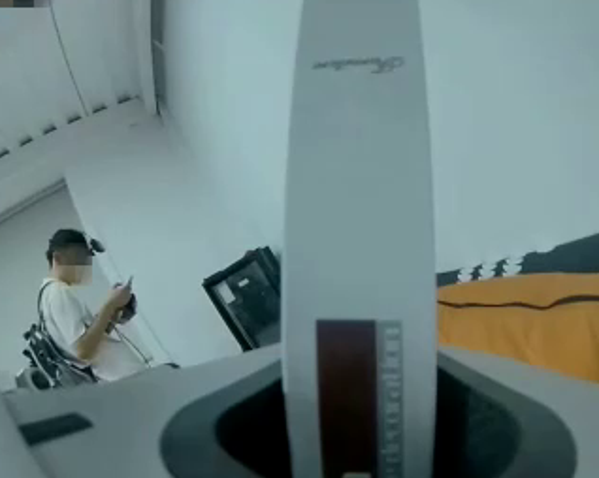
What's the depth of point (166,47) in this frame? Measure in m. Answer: 1.802 metres
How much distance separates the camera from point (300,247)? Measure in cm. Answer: 7.2 centimetres
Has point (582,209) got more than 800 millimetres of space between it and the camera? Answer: no
